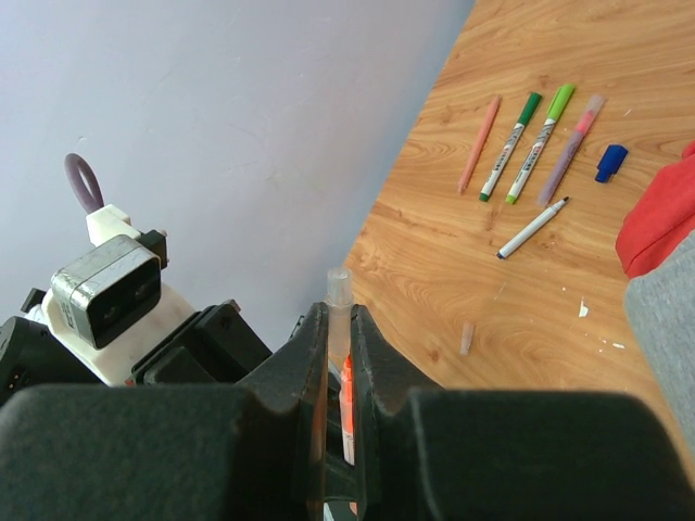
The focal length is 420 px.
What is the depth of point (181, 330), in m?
0.224
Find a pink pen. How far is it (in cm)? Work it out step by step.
Position in the image: (597, 100)
Opposite edges: (541, 204), (599, 95)
Apparent size = √((599 − 541)² + (204 − 95)²) = 123 px
Physical size ≈ 12.0 cm
Depth = focal length × physical size / apparent size = 420 × 12.0 / 123 = 41.0 cm
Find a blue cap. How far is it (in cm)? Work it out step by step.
Position in the image: (616, 152)
Opposite edges: (600, 181), (620, 145)
Apparent size = √((620 − 600)² + (181 − 145)²) = 41 px
Physical size ≈ 3.4 cm
Depth = focal length × physical size / apparent size = 420 × 3.4 / 41 = 34.8 cm
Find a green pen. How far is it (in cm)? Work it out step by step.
Position in the image: (566, 91)
Opposite edges: (507, 201), (569, 84)
Apparent size = √((569 − 507)² + (201 − 84)²) = 132 px
Physical size ≈ 14.1 cm
Depth = focal length × physical size / apparent size = 420 × 14.1 / 132 = 44.9 cm
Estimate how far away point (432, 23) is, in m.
0.792
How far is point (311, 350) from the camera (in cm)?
10.1
